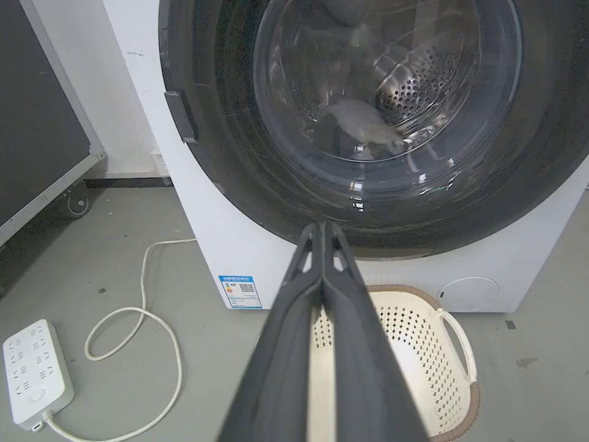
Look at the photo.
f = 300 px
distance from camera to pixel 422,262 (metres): 0.510
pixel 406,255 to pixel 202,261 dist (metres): 0.599
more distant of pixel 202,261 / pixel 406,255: pixel 202,261
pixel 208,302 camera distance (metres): 0.749
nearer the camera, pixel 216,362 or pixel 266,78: pixel 266,78
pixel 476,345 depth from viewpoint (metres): 0.565
